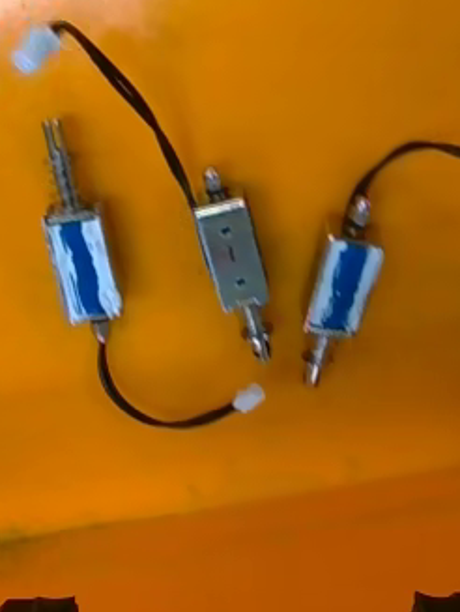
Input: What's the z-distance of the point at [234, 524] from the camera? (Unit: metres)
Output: roughly 0.240 m
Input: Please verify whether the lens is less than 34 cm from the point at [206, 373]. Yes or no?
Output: yes
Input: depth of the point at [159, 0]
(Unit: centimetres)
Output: roughly 17.7 cm
